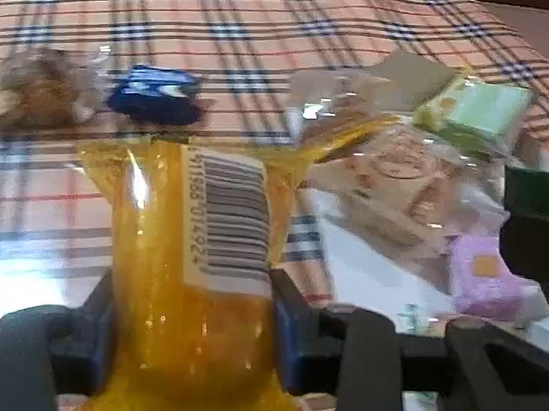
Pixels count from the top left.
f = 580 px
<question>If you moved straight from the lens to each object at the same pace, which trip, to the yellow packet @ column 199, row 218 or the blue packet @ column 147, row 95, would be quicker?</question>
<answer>the yellow packet</answer>
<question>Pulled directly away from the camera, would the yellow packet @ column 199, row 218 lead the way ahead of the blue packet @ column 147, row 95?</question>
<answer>no</answer>
